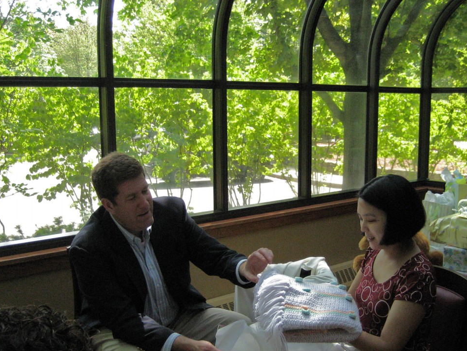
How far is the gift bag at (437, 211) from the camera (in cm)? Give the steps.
Opposite edges: (428, 190), (428, 235)
Real size ≈ 23.0 cm
Size in the image = 235 − 190 = 45 px
Focal length ≈ 540 px
Distance = focal length × real size / size in the image = 540 × 23.0 / 45 = 276.0 cm
